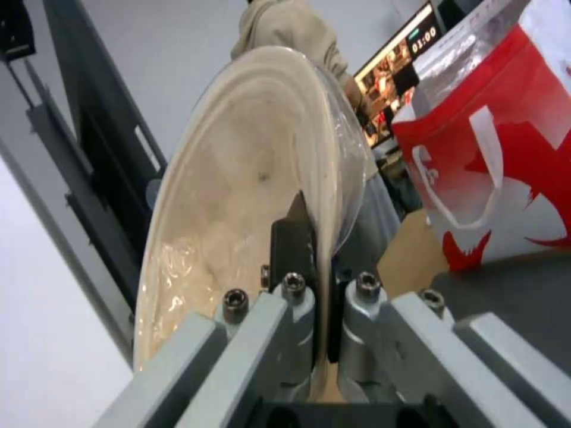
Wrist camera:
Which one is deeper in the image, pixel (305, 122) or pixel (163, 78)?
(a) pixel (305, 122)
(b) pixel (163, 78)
(b)

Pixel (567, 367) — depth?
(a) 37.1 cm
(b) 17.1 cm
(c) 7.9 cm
(a)

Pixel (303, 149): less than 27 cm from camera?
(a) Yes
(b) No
(a)

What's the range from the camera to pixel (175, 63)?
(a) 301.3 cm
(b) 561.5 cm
(a)

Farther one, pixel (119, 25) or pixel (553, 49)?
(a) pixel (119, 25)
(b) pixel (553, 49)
(a)

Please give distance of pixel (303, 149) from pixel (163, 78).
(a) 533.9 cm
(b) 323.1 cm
(b)

